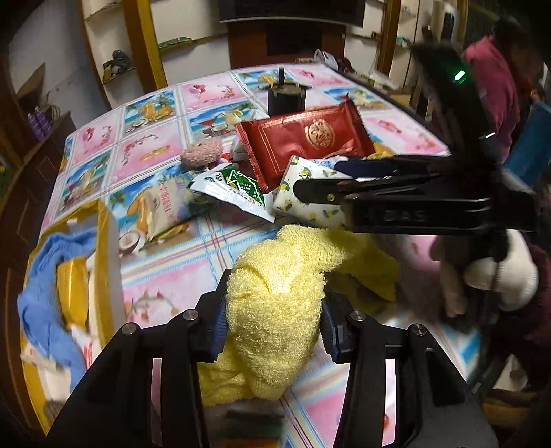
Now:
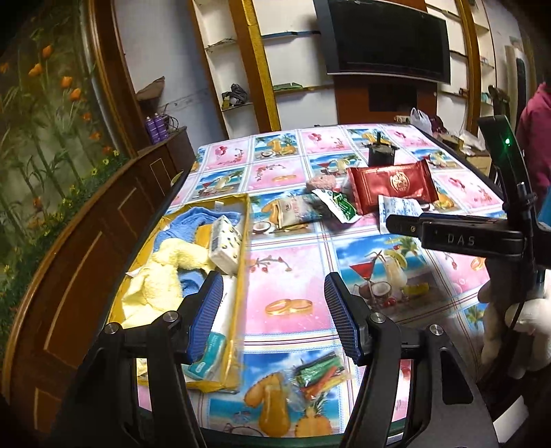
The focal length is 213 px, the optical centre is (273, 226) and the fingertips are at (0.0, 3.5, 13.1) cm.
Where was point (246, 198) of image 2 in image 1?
[98, 205]
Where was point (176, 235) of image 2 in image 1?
[29, 298]
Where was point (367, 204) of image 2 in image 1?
[273, 174]
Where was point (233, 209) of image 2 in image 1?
[92, 224]
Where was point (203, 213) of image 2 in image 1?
[60, 241]
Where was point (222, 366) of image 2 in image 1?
out of view
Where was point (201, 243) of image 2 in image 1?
[62, 295]
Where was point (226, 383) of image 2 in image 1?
out of view
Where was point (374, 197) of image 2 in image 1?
[283, 163]
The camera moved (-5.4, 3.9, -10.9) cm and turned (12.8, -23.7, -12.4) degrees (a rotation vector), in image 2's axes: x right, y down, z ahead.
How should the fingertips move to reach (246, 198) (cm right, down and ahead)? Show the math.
In image 1: (98, 205)
Lens distortion: too large to triangulate
Depth by eye: about 34.5 cm
Right of the camera = (x - centre x) * depth / focal length = (246 - 273) * 34.5 / 213 = -4.4 cm
Down from the camera = (y - centre y) * depth / focal length = (198 - 226) * 34.5 / 213 = -4.5 cm
Offset = (right, down, depth) - fingertips = (-4.4, -4.5, 34.5) - (0.0, 3.5, 13.1) = (-4.4, -8.0, 21.4) cm
Would the fingertips close on that exact spot? no
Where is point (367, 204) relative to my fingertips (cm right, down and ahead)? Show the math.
In image 1: (273, 174)
Lens distortion: small
With the camera's turn undone = (273, 174) rotated by (-12.8, 23.7, 12.4) degrees = (372, 232)
Shift in y = 232 - 204 = 28 px
Pixels from centre = 232 - 226 = 6 px
Depth = (focal length * move down - pixels from centre * move ahead) / shift = (213 * 3.9 - 6 * (-10.9)) / 28 = (830.7 - (-65.4)) / 28 = 896.1 / 28 = 32.0 cm
Right of the camera: about 15.3 cm
Down from the camera: about -3.6 cm
Offset = (right, down, depth) - fingertips = (15.3, -3.6, 32.0) - (0.0, 3.5, 13.1) = (15.3, -7.1, 18.9) cm
Would the fingertips close on that exact spot? no
